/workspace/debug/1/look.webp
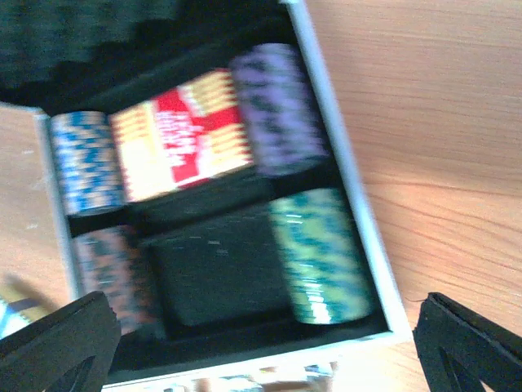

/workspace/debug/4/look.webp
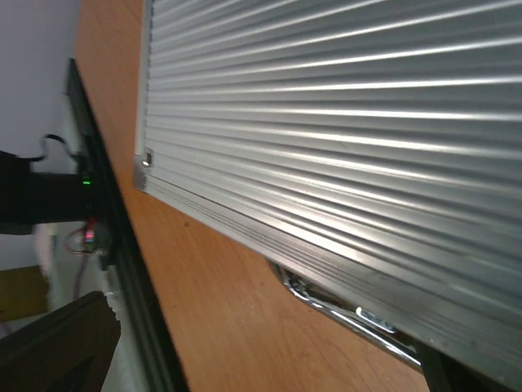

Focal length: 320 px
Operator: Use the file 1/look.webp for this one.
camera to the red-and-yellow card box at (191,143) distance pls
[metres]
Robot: The scene depth at the red-and-yellow card box at (191,143) is 0.209 metres.
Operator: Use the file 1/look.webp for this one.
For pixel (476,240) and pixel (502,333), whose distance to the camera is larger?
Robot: Of pixel (476,240) and pixel (502,333), the more remote from the camera is pixel (476,240).
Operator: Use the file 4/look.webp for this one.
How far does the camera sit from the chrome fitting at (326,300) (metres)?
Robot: The distance between the lens and the chrome fitting at (326,300) is 0.131 metres.
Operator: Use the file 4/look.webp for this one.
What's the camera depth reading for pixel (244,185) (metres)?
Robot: From where the picture was taken, pixel (244,185) is about 0.086 metres away.
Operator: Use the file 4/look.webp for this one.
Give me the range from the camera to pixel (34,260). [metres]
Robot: Pixel (34,260) lies at roughly 0.988 metres from the camera.
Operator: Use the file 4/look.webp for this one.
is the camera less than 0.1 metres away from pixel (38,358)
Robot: Yes
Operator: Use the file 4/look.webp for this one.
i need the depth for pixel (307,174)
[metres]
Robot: From the look of it, pixel (307,174) is 0.070 metres from the camera.
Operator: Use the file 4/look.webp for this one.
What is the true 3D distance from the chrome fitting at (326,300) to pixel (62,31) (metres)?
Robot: The segment joining the chrome fitting at (326,300) and pixel (62,31) has a length of 0.630 metres.
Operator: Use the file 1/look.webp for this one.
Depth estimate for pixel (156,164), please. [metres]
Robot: Relative to the camera, pixel (156,164) sits at a depth of 0.215 metres.
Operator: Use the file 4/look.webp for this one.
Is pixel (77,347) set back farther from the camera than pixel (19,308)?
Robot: No
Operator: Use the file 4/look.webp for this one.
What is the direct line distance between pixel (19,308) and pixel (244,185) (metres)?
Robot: Measured in 3D, the distance from pixel (19,308) to pixel (244,185) is 1.127 metres.
